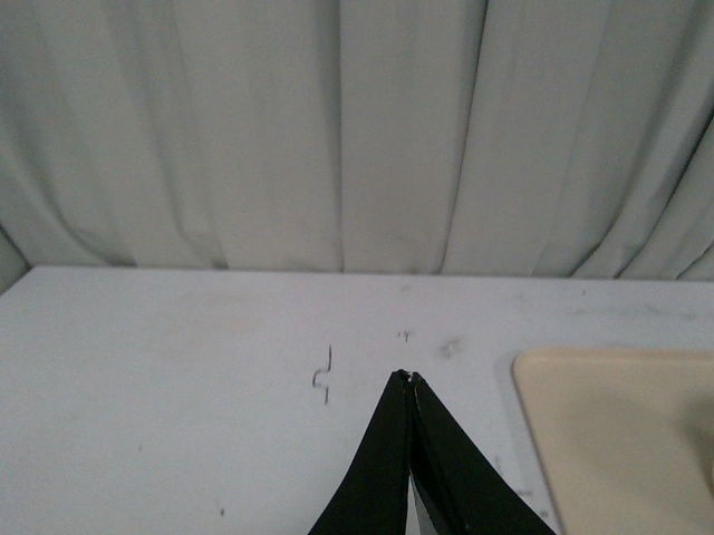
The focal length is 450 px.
Please identify which of the spot at pixel (20,273) and the spot at pixel (152,369) is nearest the camera.
A. the spot at pixel (152,369)
B. the spot at pixel (20,273)
A
For the spot at pixel (590,211) and the spot at pixel (356,514), whose distance to the camera is larger?
A. the spot at pixel (356,514)
B. the spot at pixel (590,211)
B
what is the distance from camera to the spot at pixel (127,282) minus the distance to the spot at pixel (369,513)
A. 22.6 cm
B. 47.9 cm
C. 10.7 cm
B
Depth estimate for the spot at pixel (225,46), please.
A. 37.4 cm
B. 69.9 cm
C. 20.0 cm
D. 10.7 cm
A
